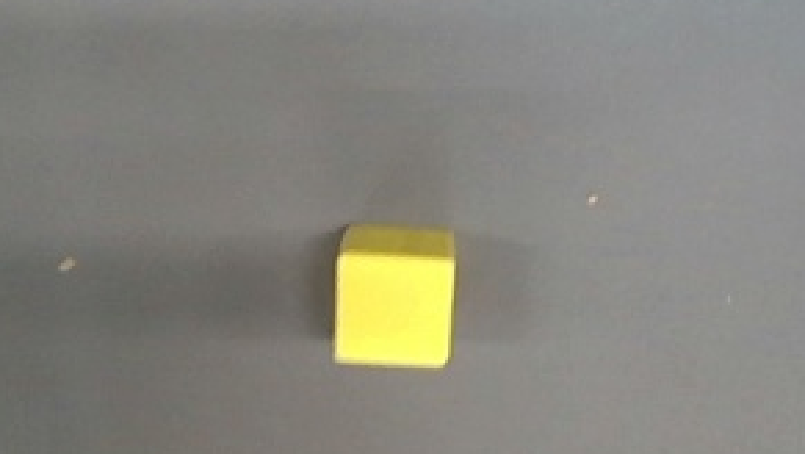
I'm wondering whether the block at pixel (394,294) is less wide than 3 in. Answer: Yes.
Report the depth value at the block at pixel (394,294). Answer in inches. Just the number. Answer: 17.8
